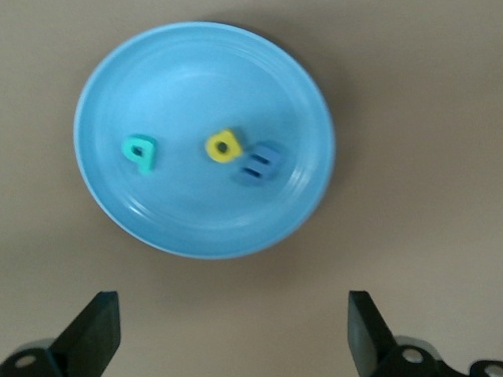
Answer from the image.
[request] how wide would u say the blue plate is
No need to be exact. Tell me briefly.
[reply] About 0.20 metres across.
